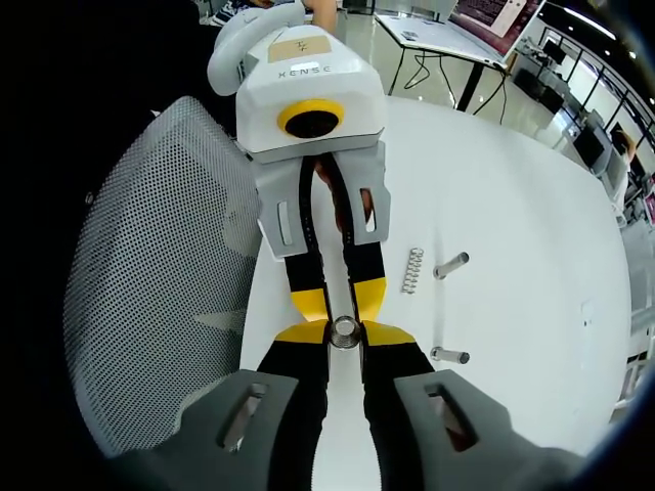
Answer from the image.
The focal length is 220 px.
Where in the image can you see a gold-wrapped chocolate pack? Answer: not in frame
Find the distance between the spring and the camera. (in mm) Answer: 117 millimetres
please estimate depth for the spot at (426,225)
(in mm) Answer: 268 millimetres
What depth would a depth sensor at the camera report for the pin at pixel (449,266), in mm? Answer: 206 millimetres
